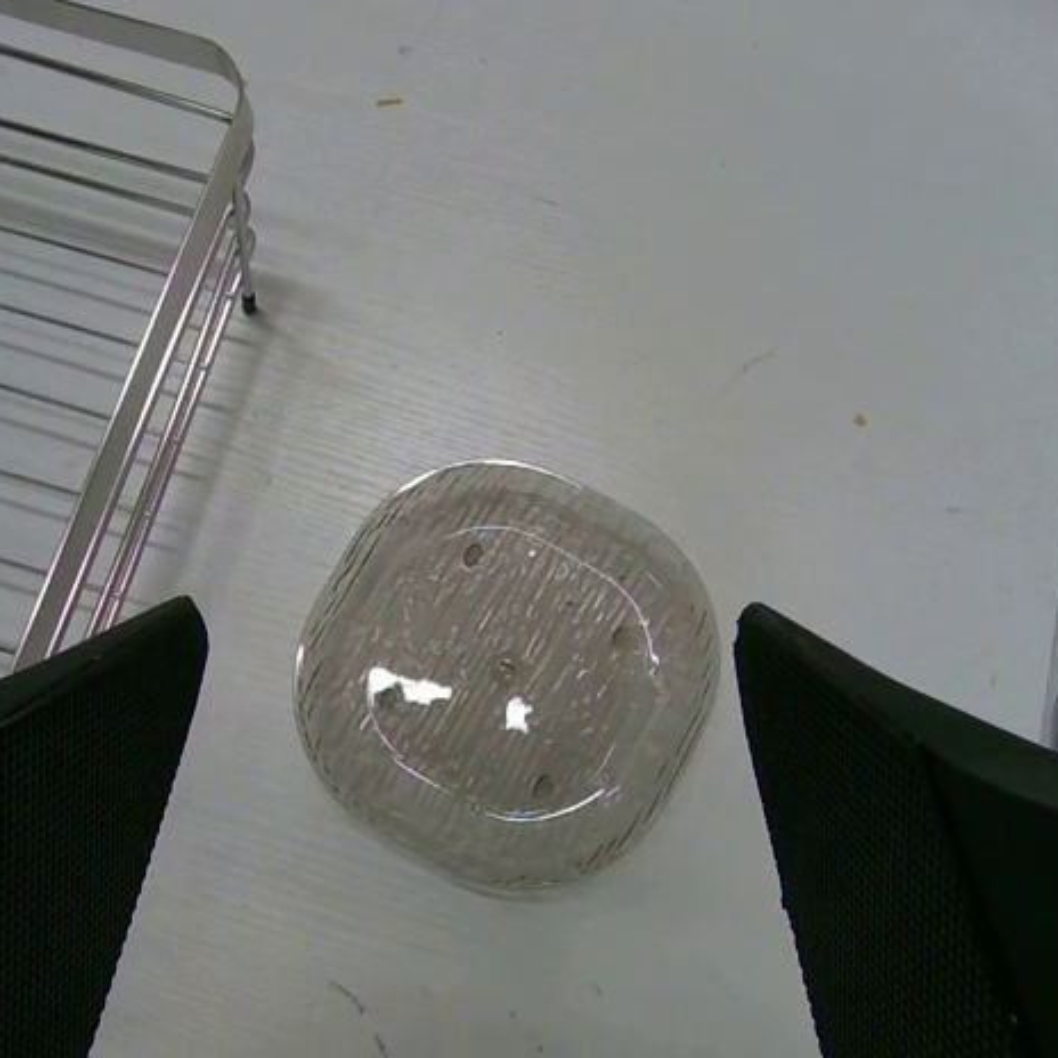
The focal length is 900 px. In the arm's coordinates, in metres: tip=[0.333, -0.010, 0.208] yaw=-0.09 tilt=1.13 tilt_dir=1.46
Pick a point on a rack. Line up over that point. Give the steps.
Rack: at (17, 238)
Where the gripper would land: (466, 693)
Offset right in the picture ≈ -0.191 m
Offset up in the picture ≈ 0.184 m
Picture right, in the arm's axes = (cos(yaw), sin(yaw)) = (cos(-0.09), sin(-0.09)) = (0.996, -0.090)
Picture up, in the arm's axes = (-sin(yaw), cos(yaw)) = (0.090, 0.996)
Move = offset right * picture right + offset up * picture up = -0.191 * (0.996, -0.090) + 0.184 * (0.090, 0.996) = (-0.174, 0.200) m
New position = tip + move = (0.333, -0.010) + (-0.174, 0.200) = (0.159, 0.190) m
Length of the move = sqrt((-0.174)^2 + 0.200^2) = 0.265 m
Lined up already (within 0.02 m)? 0.265 >= 0.02, so no
